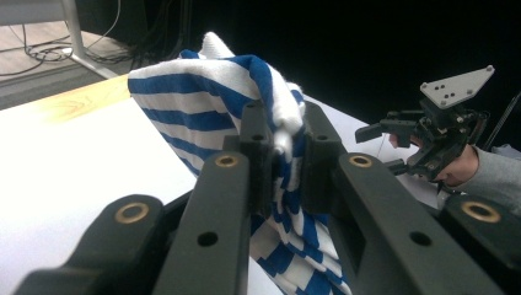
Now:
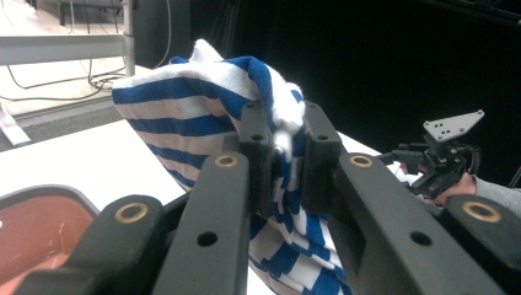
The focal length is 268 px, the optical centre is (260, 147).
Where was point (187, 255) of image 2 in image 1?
on the gripper
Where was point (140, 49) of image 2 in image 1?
[84, 12]
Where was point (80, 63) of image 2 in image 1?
[11, 30]
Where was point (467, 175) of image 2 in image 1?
[468, 146]
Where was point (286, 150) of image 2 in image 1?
moved
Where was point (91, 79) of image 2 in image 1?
[29, 49]
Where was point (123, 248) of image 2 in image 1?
on the gripper
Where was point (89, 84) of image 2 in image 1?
[27, 55]
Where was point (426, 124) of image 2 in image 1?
[424, 87]
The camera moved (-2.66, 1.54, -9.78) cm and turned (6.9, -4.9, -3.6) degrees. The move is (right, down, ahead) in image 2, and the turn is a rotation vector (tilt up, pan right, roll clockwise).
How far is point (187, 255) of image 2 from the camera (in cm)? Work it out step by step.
Same point in image 1: it moves with the camera, so can't triangulate
Estimated depth: about 4.9 cm
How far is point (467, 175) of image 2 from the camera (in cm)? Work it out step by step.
Same point in image 1: (468, 146)
Lens distortion: small
With the camera's turn undone = (468, 146) rotated by (-6.9, 4.9, 3.6) degrees = (508, 195)
Disparity in x = 508 - 467 = 41 px
Pixels from centre = 508 - 260 = 248 px
Depth = (focal length * move right - pixels from centre * move ahead) / disparity = (268 * (-2.66) - 248 * (-9.78)) / 41 = (-712.88 - (-2425.44)) / 41 = 1712.56 / 41 = 41.8 cm
